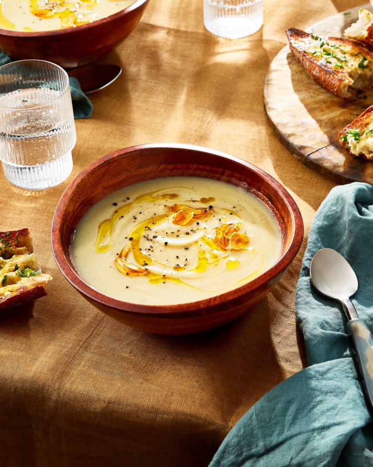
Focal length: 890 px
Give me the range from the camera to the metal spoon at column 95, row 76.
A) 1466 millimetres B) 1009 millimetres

B)

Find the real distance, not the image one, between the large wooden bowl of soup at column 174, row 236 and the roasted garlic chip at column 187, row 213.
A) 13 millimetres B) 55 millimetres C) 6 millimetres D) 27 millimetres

D)

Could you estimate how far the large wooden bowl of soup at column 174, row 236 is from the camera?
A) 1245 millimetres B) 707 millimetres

B)

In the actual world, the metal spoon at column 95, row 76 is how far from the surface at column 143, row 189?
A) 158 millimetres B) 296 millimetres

B)

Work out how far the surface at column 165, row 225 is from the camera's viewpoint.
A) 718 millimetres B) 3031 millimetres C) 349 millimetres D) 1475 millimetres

A)

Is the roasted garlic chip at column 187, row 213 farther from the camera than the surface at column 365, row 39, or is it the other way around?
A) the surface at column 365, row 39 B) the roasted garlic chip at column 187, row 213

A)

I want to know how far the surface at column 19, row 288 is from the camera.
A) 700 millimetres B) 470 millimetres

A)

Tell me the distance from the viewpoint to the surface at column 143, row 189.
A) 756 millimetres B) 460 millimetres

A)

